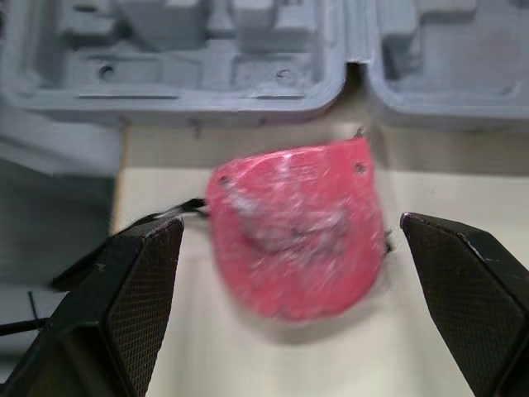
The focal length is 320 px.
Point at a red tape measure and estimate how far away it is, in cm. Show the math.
Location: (293, 235)
Endpoints: (282, 150), (314, 319)
Apparent size = √((314 - 282)² + (319 - 150)²) = 172 px
True size ≈ 5.7 cm
Distance from the camera = focal length × true size / apparent size = 320 × 5.7 / 172 = 10.6 cm
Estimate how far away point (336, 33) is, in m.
0.115
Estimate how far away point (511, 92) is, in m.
0.115
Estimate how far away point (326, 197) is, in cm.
10.8
